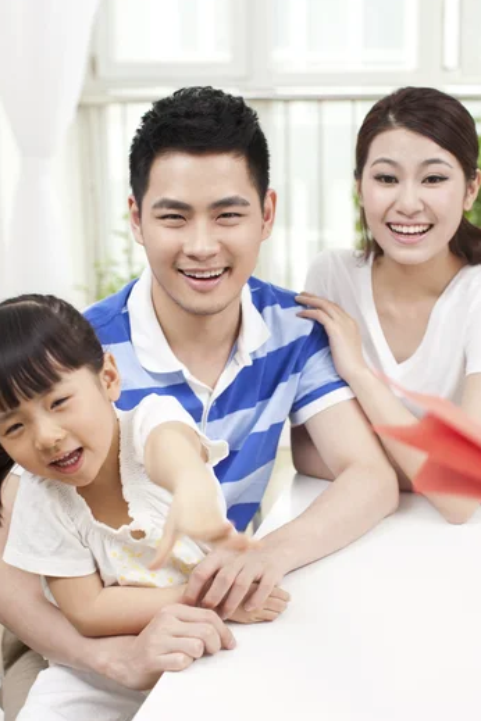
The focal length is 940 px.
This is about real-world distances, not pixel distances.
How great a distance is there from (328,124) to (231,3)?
0.64 meters

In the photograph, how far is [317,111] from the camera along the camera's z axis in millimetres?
3980

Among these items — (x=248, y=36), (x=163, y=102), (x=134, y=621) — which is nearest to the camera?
(x=134, y=621)

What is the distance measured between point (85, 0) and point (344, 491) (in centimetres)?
269

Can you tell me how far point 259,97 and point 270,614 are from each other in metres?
3.29

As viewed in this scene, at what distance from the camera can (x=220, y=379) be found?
4.60 feet

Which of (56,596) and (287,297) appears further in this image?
(287,297)

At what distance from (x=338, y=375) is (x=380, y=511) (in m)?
0.26

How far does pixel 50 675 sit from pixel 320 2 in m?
3.40

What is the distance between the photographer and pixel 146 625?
1011 millimetres

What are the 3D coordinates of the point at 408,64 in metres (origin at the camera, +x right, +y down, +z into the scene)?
(0.70, -1.23, 3.91)

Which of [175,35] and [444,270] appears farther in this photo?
[175,35]

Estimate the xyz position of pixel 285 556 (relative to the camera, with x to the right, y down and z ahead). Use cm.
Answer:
(5, 23, 110)

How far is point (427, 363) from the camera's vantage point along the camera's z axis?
5.06ft

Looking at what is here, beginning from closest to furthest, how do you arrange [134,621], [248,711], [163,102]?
[248,711] → [134,621] → [163,102]

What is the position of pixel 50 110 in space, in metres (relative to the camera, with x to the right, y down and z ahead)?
(-0.71, -0.93, 3.48)

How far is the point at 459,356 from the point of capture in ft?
5.01

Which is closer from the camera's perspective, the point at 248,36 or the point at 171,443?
the point at 171,443

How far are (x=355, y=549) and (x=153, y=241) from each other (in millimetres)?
501

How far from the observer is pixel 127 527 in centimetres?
101

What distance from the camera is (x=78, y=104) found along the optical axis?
4.03 m

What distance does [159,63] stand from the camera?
3983 millimetres

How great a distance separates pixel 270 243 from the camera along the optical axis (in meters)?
4.08
